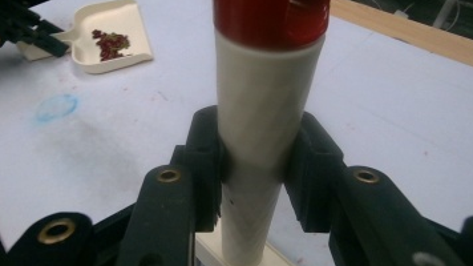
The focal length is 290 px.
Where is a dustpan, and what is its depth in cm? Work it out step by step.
Pixel: (128, 19)
Endpoints: (71, 47), (142, 25)
Apparent size = sqrt((142 - 71)^2 + (47 - 25)^2) = 74 px
Actual size ≈ 11.0 cm
Depth = focal length * actual size / apparent size = 290 * 11.0 / 74 = 43.1 cm
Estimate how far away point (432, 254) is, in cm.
4.8
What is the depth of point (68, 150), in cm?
31.0
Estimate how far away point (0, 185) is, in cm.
28.7
